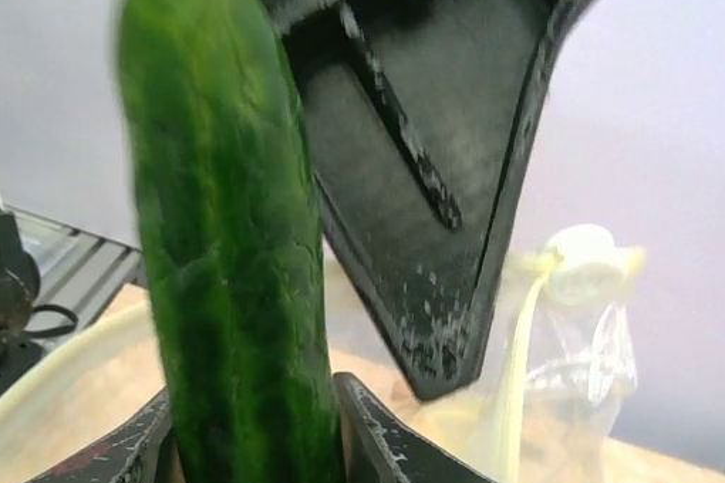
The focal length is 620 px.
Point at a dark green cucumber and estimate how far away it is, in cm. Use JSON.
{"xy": [222, 164], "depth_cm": 8.2}
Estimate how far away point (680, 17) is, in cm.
50.4
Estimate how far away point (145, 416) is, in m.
0.114
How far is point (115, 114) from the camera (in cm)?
59.8
